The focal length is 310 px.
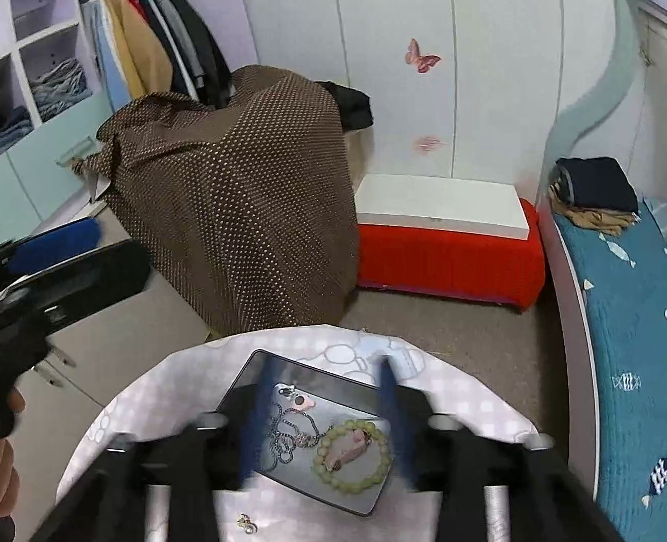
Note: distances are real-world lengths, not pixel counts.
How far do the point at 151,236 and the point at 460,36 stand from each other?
1.185 meters

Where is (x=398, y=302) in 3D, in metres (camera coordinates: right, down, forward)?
(0.265, 0.125, 1.247)

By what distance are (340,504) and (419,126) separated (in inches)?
47.00

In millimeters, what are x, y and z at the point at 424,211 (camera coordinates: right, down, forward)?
(310, -203, 1028)

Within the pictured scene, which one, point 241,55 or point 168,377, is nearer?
point 168,377

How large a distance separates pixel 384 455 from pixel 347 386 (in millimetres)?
76

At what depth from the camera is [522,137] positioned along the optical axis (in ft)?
3.117

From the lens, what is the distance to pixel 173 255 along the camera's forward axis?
83.3 cm

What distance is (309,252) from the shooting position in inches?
31.21

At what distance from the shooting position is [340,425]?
26.1 centimetres

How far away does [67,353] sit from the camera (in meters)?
0.581

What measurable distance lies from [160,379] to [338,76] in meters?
1.141

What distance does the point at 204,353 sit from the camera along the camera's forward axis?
13.64 inches

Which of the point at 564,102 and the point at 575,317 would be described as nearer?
the point at 575,317

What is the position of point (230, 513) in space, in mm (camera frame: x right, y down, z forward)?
(-92, 218, 208)

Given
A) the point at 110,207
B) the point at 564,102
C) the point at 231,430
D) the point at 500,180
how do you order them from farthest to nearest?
the point at 500,180 → the point at 564,102 → the point at 110,207 → the point at 231,430

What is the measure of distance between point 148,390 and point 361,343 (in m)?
0.265

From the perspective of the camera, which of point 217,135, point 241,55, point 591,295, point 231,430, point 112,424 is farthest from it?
point 241,55

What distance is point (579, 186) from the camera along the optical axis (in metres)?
0.755

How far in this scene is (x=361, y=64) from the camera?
96.7 centimetres

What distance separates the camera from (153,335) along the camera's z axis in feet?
2.951

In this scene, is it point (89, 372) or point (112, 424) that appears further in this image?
point (89, 372)

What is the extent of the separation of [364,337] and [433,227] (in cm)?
77.2
